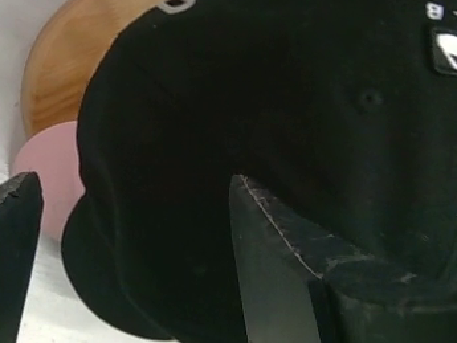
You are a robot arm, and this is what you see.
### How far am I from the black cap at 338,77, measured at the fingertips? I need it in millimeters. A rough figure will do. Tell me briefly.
Estimated at 65 mm.

